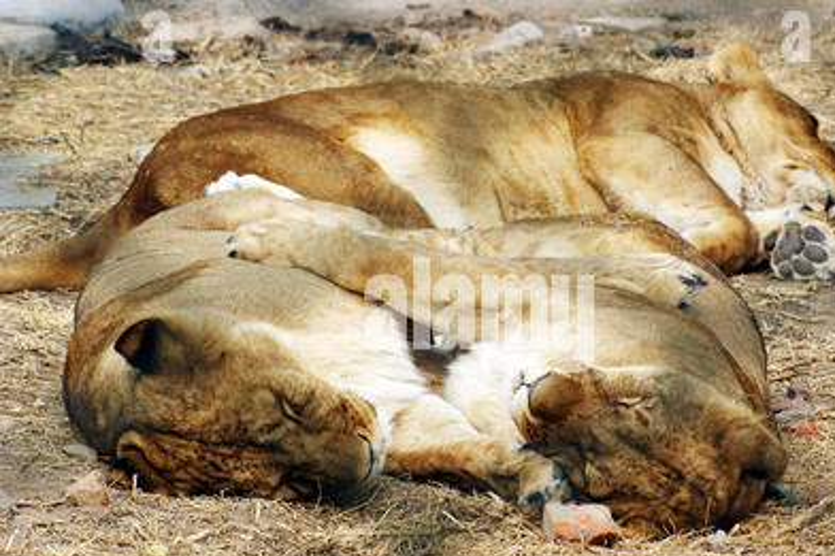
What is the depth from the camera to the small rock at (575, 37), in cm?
1654.7
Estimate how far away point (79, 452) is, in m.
6.42
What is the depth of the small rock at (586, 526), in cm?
570.7
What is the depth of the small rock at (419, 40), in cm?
1645.3
